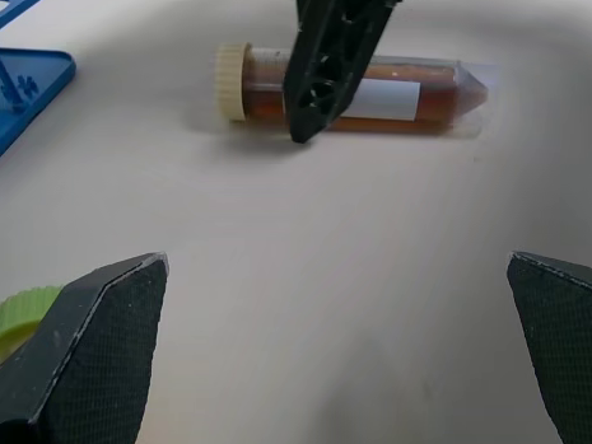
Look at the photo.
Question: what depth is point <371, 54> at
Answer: The depth is 0.209 m.

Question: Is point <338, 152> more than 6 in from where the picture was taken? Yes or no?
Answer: Yes

